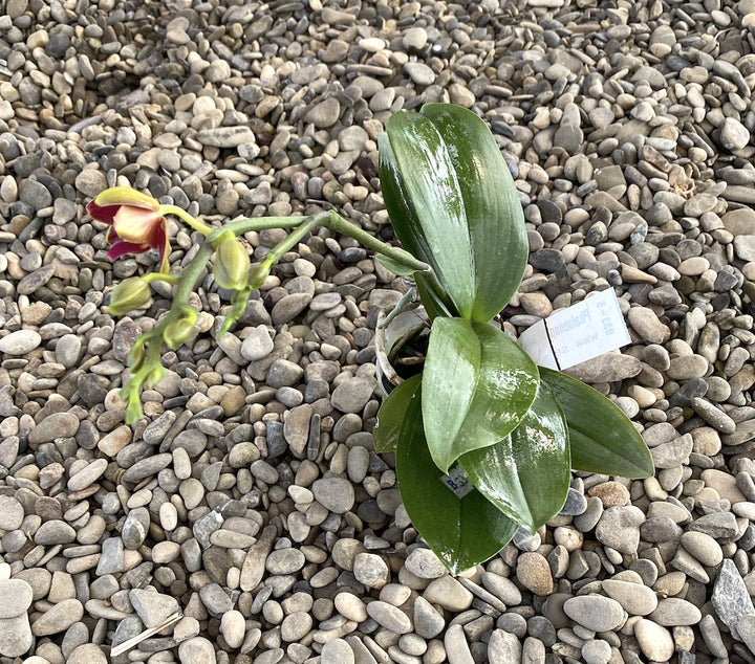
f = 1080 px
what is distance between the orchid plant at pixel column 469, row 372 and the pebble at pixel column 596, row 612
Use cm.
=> ~20.5 cm
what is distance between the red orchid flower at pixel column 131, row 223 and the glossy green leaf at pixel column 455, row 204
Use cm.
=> ~27.0 cm
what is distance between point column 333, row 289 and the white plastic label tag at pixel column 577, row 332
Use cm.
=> ~25.1 cm
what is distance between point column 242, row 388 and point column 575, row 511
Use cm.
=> ~28.4 cm
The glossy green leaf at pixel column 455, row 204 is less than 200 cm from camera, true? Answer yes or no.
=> yes
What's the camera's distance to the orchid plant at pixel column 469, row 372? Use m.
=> ~0.684 m
